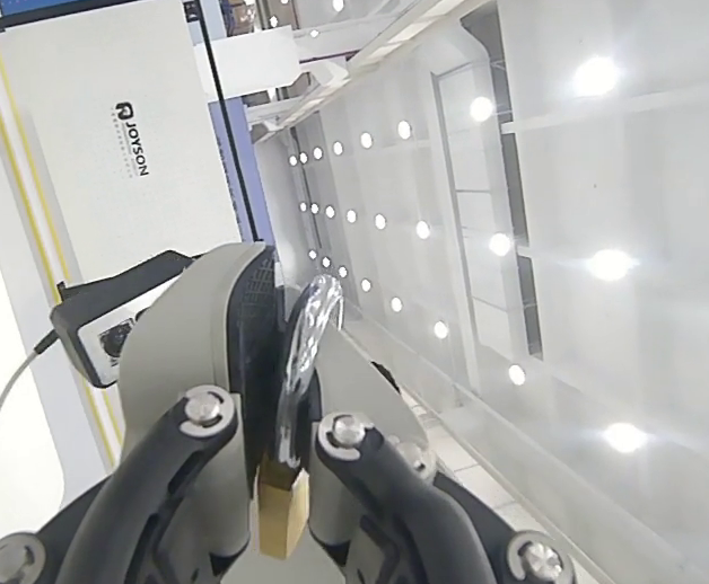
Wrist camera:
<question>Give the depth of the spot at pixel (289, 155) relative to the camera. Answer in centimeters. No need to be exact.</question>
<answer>About 982 centimeters.</answer>
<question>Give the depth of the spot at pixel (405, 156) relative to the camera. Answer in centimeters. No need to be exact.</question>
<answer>About 910 centimeters.</answer>
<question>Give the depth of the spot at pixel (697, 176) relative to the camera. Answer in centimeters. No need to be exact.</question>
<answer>About 549 centimeters.</answer>
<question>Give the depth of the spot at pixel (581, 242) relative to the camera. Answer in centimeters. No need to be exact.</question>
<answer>About 688 centimeters.</answer>
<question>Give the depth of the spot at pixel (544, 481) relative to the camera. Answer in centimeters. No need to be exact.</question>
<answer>About 877 centimeters.</answer>
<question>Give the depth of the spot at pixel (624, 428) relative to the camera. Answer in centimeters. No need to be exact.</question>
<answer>About 716 centimeters.</answer>
